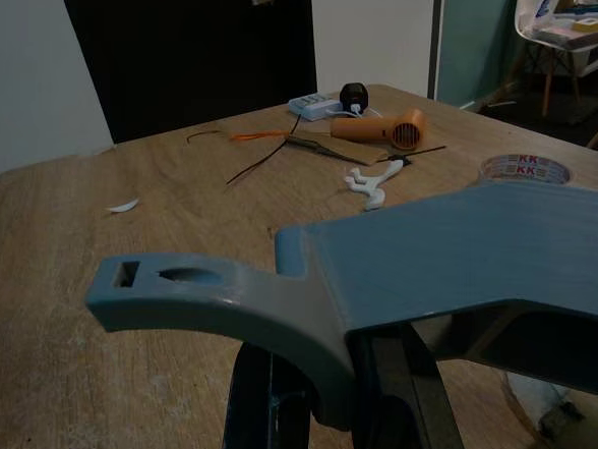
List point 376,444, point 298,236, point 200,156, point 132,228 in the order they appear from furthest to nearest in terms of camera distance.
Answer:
point 200,156 → point 132,228 → point 298,236 → point 376,444

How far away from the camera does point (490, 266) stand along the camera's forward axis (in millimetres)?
81

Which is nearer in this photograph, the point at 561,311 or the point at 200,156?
the point at 561,311

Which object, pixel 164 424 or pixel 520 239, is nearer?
pixel 520 239

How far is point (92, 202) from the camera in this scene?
0.52 m

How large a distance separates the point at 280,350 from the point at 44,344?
1.013 feet

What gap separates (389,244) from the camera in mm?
92

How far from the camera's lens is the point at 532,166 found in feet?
1.27

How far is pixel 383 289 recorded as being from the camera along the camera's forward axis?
8.1cm

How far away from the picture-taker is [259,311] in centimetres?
6.3

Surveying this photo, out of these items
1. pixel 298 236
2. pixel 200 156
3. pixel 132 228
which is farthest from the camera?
pixel 200 156

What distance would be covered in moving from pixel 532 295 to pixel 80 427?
0.26 meters

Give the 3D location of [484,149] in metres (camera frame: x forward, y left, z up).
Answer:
(0.545, -0.242, 0.098)

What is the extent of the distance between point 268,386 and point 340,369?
1.2 cm

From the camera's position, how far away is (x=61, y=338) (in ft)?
1.01

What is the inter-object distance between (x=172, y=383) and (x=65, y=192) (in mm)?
395

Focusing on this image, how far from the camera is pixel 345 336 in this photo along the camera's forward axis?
75 mm

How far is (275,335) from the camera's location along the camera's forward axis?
65mm

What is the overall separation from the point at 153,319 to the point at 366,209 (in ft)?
1.24

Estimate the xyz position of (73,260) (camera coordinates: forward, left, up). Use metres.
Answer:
(0.400, 0.219, -0.035)

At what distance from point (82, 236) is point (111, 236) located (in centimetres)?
3.4

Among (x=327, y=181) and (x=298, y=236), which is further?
(x=327, y=181)

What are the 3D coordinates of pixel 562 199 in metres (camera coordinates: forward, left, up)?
(0.101, -0.063, 0.006)
